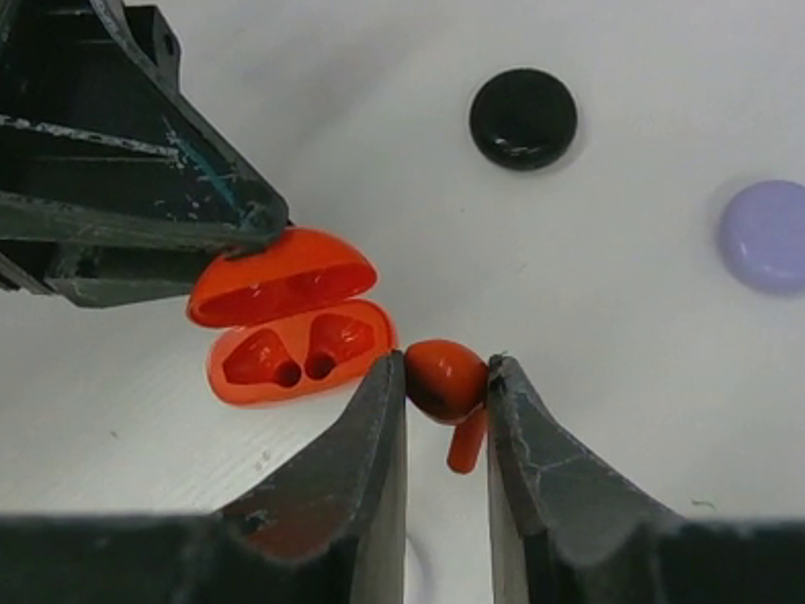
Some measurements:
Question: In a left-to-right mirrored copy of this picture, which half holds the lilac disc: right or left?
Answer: left

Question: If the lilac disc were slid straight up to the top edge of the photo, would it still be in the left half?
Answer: no

